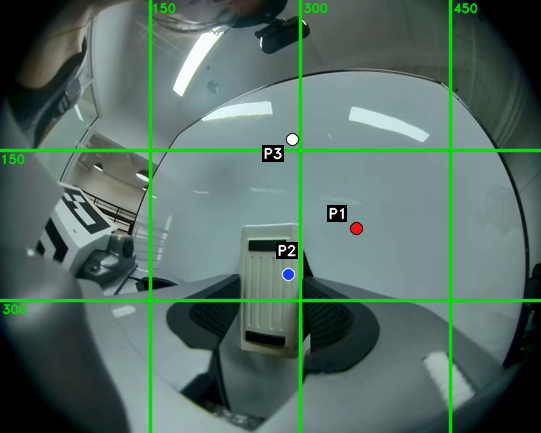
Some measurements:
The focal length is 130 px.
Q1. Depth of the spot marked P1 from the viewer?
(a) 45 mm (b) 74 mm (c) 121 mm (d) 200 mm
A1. c

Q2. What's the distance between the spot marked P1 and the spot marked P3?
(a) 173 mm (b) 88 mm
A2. a

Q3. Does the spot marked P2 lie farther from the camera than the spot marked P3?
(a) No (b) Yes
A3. a

